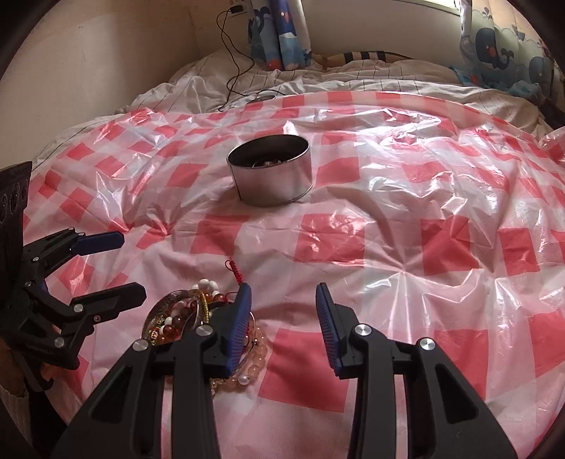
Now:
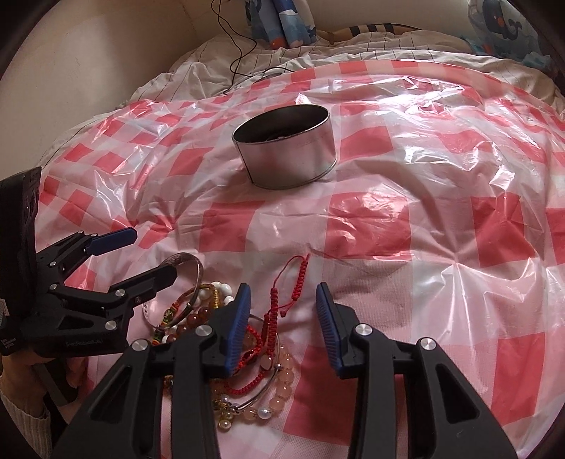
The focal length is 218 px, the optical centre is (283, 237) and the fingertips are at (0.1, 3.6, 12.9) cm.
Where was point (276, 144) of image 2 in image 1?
[263, 170]
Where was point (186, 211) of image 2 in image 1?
[182, 219]
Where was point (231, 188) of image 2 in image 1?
[222, 202]
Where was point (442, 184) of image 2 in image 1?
[397, 209]
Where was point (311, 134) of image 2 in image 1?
[292, 163]
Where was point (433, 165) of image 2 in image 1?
[391, 192]
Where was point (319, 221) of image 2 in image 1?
[291, 234]
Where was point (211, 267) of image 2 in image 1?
[202, 267]
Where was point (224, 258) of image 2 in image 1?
[214, 259]
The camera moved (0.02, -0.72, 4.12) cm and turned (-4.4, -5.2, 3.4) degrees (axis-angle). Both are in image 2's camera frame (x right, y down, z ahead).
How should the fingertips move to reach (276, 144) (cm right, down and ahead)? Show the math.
In image 1: (263, 170)
Lens distortion: small
Without the rotation = (263, 170) rotated by (4.4, 5.2, -3.4) degrees = (278, 152)
Parallax in y = 152 - 144 = 8 px, too small to triangulate
Depth by eye ~ 16.4 cm
Right of the camera ~ -0.6 cm
Down from the camera ~ -7.5 cm
Offset = (right, down, depth) - fingertips = (-0.6, -7.5, 16.4) - (0.1, 3.6, 12.9) = (-0.7, -11.1, 3.5) cm
If I closed now, would that point be between the fingertips? no
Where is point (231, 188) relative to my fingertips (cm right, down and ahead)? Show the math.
In image 1: (222, 202)
Lens distortion: small
Without the rotation = (222, 202) rotated by (4.4, 5.2, -3.4) degrees = (240, 189)
Parallax in x = 240 - 231 = 9 px, too small to triangulate
Depth by eye ~ 21.6 cm
Right of the camera ~ -5.3 cm
Down from the camera ~ -5.0 cm
Offset = (right, down, depth) - fingertips = (-5.3, -5.0, 21.6) - (0.1, 3.6, 12.9) = (-5.4, -8.6, 8.7) cm
If I closed now, would that point be between the fingertips? no
